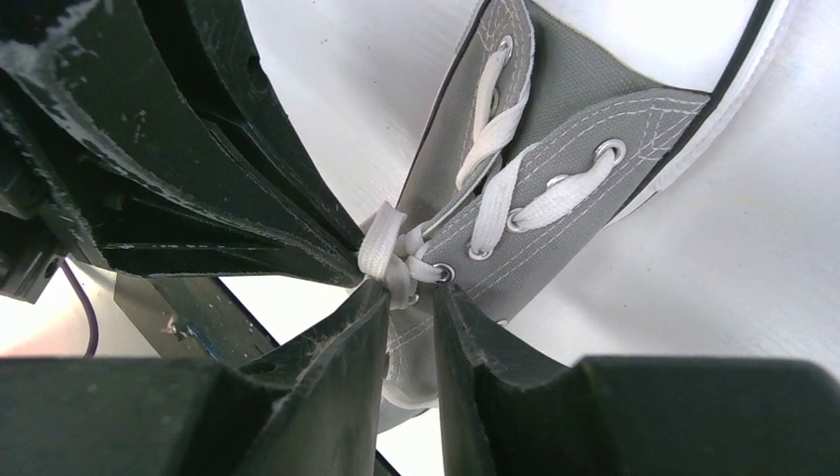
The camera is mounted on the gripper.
How distant is the shoe at <596, 88> from the gripper fingertips? Answer: ~8.6 cm
